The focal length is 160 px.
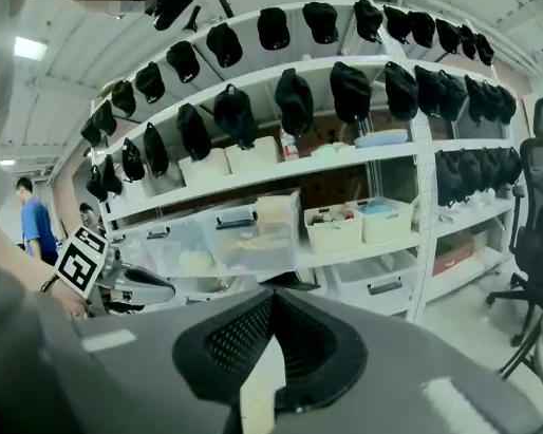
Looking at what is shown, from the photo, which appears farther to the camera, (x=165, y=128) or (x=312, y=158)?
(x=165, y=128)

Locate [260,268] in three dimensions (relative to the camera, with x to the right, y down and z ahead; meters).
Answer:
(-0.046, 0.215, 0.647)

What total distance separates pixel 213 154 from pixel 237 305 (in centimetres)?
74.6

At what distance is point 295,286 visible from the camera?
70.1 cm

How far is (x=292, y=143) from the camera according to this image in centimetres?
69.5

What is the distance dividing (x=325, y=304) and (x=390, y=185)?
1.324m

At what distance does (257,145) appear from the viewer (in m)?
0.700

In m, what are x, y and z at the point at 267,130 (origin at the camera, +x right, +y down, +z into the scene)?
(-0.030, -0.655, 1.114)

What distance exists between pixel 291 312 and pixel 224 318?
0.040m

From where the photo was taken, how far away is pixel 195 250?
70.9cm

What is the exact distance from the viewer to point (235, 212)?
0.567 metres

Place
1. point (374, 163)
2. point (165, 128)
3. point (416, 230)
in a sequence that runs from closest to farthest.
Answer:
1. point (416, 230)
2. point (165, 128)
3. point (374, 163)

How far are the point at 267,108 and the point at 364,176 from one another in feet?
2.892

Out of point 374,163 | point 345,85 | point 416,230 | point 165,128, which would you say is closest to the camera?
point 345,85

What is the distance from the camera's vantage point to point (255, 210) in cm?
55.5

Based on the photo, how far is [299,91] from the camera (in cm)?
47.0

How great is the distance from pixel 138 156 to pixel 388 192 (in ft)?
5.489

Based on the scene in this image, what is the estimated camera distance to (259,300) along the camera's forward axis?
0.303 ft

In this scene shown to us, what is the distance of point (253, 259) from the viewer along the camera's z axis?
641 mm

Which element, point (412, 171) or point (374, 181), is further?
point (374, 181)

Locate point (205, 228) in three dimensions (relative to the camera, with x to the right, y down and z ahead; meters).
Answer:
(-0.272, 0.049, 0.631)

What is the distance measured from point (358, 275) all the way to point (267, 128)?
1.143 meters
